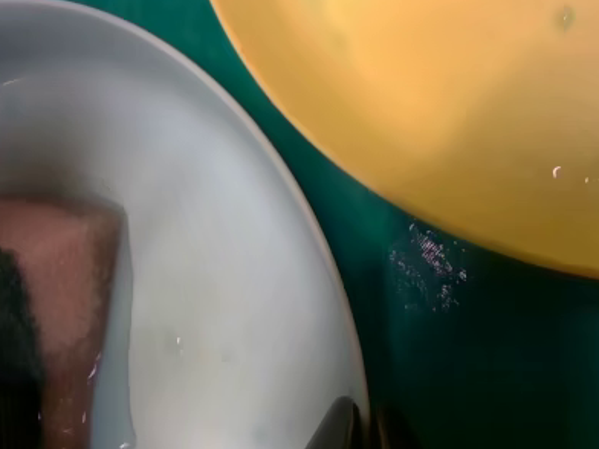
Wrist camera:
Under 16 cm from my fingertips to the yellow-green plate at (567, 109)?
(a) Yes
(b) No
(a)
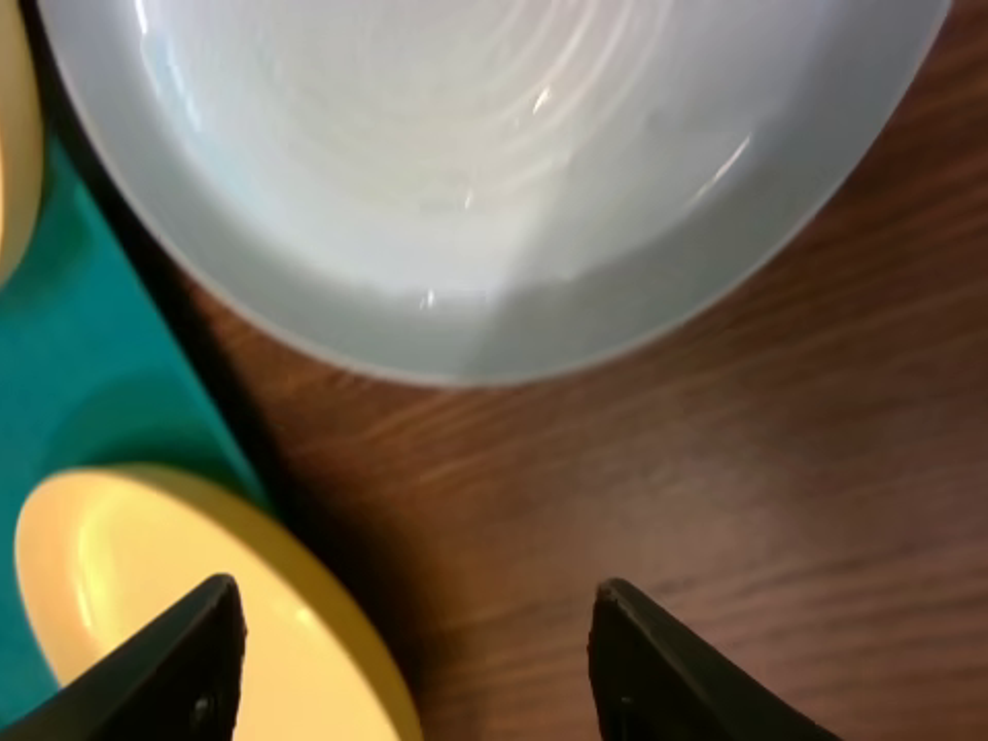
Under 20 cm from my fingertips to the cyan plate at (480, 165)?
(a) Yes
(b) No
(a)
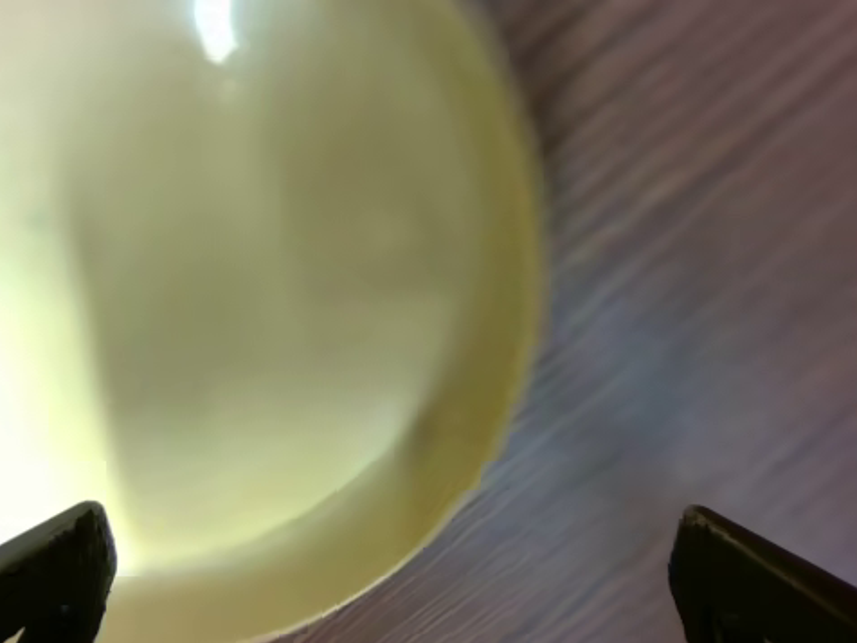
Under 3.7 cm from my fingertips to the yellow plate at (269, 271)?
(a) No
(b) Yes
(a)
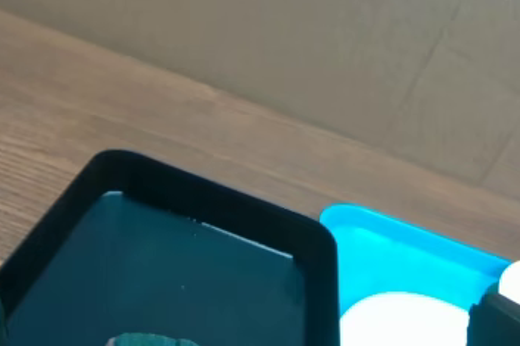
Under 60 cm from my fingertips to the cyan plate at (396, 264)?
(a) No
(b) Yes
(b)
